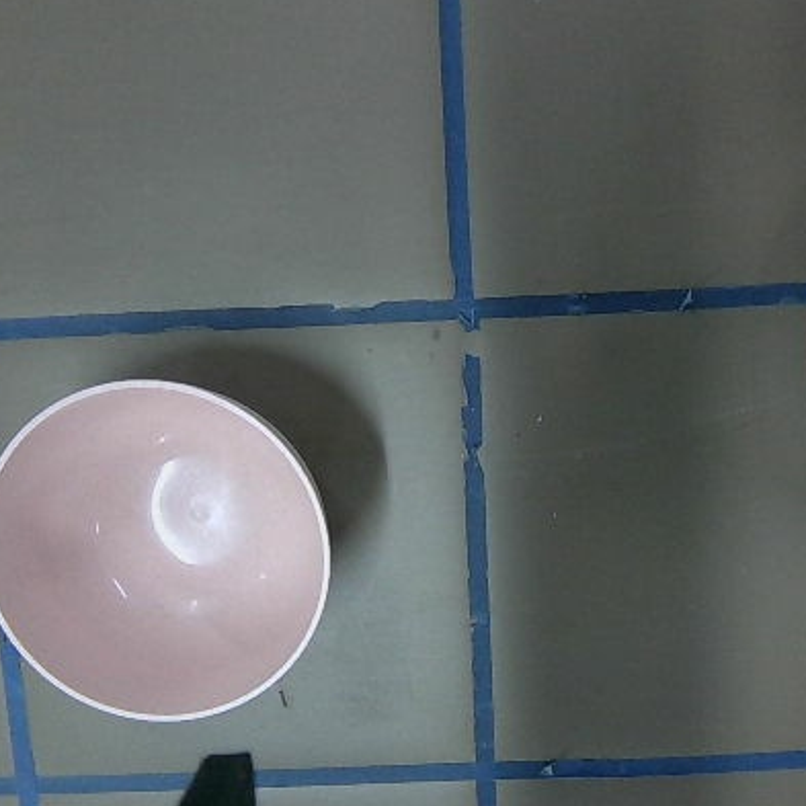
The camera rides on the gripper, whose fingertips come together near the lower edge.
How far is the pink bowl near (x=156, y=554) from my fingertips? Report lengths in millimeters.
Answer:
338 mm in a straight line.
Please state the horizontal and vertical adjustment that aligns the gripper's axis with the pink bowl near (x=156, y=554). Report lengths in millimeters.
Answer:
It's 163 mm to the left and 34 mm down.
